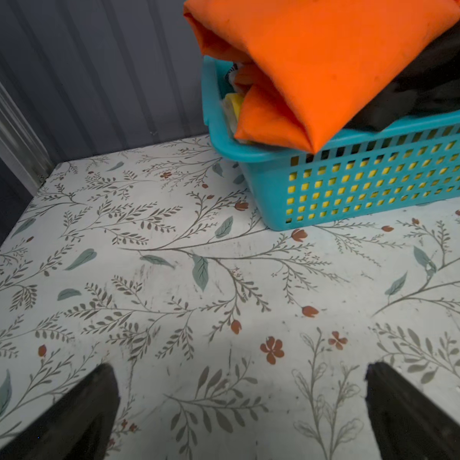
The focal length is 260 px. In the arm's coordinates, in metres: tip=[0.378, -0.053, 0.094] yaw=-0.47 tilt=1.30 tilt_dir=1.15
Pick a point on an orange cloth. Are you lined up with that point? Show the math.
Orange cloth: pixel (322, 51)
Where the gripper would land, going straight down: (262, 430)
Gap right in the picture: about 0.052 m
Gap up in the picture: about 0.109 m
Picture right, in the arm's axes = (cos(yaw), sin(yaw)) = (cos(-0.47), sin(-0.47)) = (0.892, -0.453)
Picture up, in the arm's axes = (-sin(yaw), cos(yaw)) = (0.453, 0.892)
Move = gap right * picture right + gap up * picture up = 0.052 * (0.892, -0.453) + 0.109 * (0.453, 0.892) = (0.096, 0.074) m
Goal = tip + move = (0.378, -0.053) + (0.096, 0.074) = (0.474, 0.021) m
Distance to move = sqrt(0.096^2 + 0.074^2) = 0.121 m
Lined up (within 0.02 m)? 0.121 >= 0.02, so no
